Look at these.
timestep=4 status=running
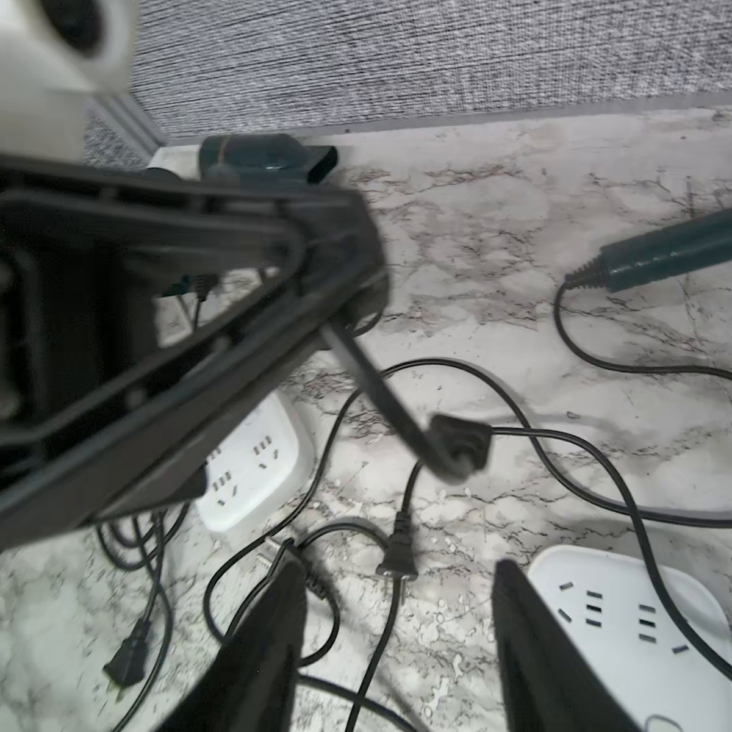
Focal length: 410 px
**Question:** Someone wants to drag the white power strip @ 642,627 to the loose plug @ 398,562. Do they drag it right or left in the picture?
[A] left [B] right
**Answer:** A

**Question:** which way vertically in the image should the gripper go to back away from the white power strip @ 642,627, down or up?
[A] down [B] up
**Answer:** B

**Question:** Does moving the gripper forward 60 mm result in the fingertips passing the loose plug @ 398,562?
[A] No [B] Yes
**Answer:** A

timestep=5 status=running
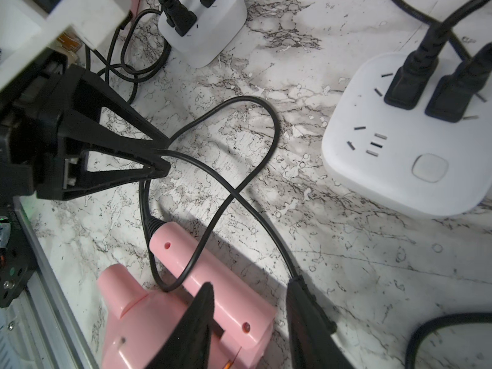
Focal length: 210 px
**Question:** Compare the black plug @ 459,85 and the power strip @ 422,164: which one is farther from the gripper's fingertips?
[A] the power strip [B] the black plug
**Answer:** B

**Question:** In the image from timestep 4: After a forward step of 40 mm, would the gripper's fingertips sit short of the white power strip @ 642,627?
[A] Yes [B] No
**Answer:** A

